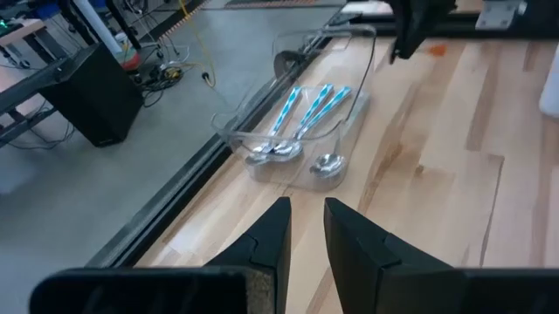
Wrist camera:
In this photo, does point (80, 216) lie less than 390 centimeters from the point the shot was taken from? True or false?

True

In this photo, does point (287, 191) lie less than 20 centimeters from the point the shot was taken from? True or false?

False

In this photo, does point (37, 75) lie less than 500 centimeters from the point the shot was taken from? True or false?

True

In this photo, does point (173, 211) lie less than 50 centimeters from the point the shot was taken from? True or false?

True

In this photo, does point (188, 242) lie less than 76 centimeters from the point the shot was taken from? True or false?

True

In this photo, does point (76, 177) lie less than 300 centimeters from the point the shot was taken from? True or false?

True

